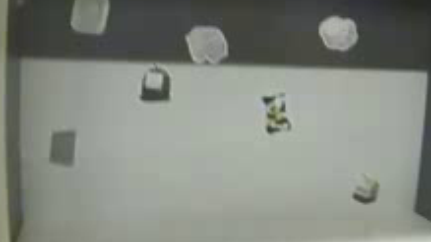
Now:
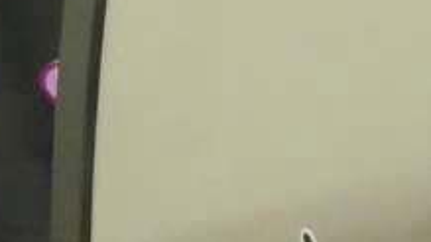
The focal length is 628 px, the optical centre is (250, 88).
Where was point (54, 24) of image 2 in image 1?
out of view
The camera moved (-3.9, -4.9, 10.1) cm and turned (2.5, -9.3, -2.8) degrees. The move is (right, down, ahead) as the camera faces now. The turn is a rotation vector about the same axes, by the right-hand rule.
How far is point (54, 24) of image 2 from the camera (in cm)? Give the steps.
Match in image 1: out of view, so can't triangulate
Estimated depth ≈ 65.4 cm
